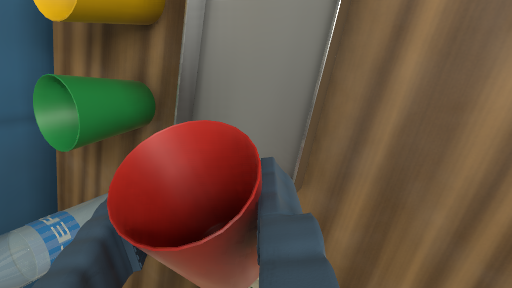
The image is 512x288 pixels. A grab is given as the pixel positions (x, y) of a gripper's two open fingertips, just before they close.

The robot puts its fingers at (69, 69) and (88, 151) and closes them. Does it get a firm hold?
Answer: Yes

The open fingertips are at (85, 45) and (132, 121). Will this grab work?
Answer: No

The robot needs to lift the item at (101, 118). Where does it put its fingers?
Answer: [[75, 65], [95, 152]]

